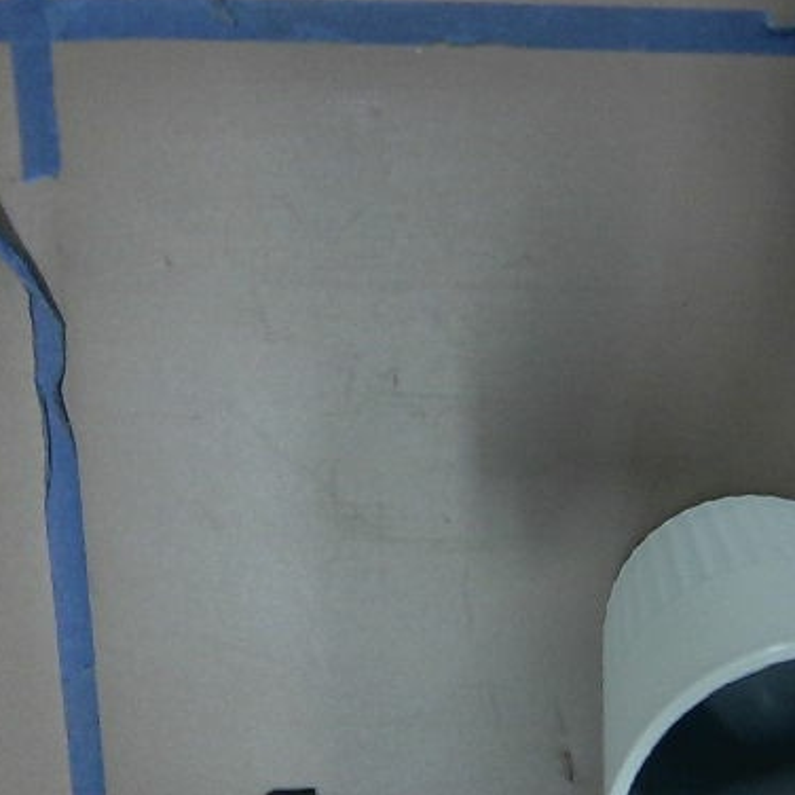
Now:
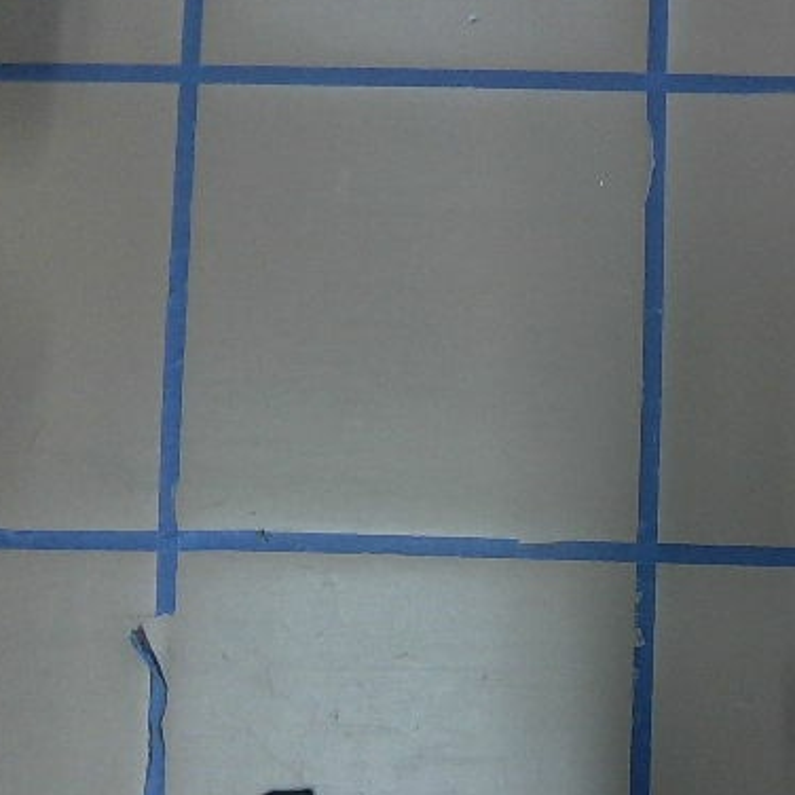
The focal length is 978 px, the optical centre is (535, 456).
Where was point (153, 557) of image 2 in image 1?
[2, 54]
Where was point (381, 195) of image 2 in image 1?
out of view
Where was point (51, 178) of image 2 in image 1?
out of view
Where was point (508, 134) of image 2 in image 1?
out of view
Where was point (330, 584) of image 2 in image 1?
[372, 112]
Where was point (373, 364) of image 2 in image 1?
out of view
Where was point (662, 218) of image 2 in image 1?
out of view
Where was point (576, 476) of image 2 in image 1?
out of view
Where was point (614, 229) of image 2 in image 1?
out of view
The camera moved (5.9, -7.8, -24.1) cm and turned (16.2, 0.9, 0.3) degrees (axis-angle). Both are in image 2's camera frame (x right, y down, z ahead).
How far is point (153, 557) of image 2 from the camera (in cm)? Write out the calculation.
Same point in image 1: (2, 54)
Lens distortion: small
Corrected for the turn = (2, 54) rotated by (-16.2, -0.9, -0.3) degrees = (19, 351)
Disparity in y = 351 - 557 = -206 px
Pixels from centre = 351 - 456 = -105 px
Depth = (focal length * move down - pixels from centre * move ahead) / disparity = (978 * (-7.8) - (-105) * (-24.1)) / (-206) = (-7628.4 - 2530.5) / (-206) = -10158.9 / (-206) = 49.3 cm
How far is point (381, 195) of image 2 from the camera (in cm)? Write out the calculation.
Same point in image 1: out of view, so can't triangulate
Depth by eye: about 49.9 cm
